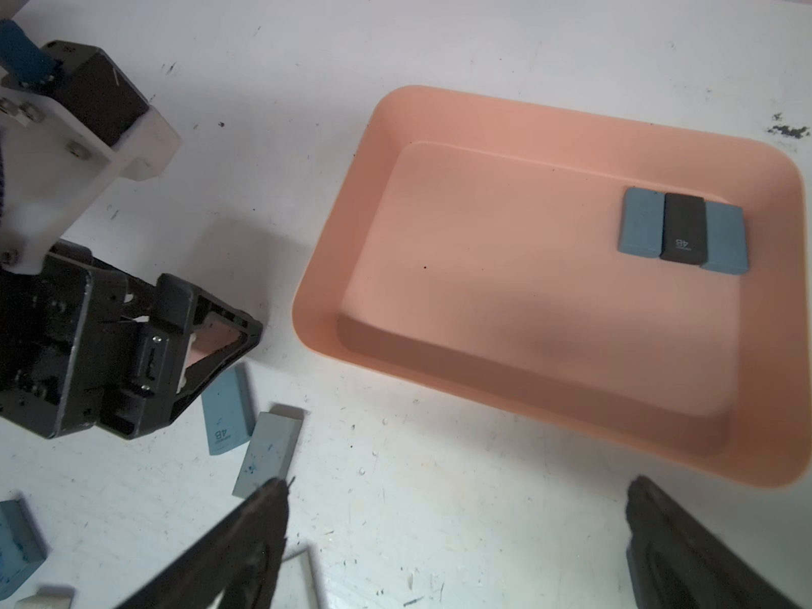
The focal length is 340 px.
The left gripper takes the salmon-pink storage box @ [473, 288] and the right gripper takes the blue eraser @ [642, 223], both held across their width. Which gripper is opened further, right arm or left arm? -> Left arm
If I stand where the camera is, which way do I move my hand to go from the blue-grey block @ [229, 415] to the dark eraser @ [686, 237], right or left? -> Right
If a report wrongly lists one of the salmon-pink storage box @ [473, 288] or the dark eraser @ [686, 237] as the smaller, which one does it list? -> The salmon-pink storage box
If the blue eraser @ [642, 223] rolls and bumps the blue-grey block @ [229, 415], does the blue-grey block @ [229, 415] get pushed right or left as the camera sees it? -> Left
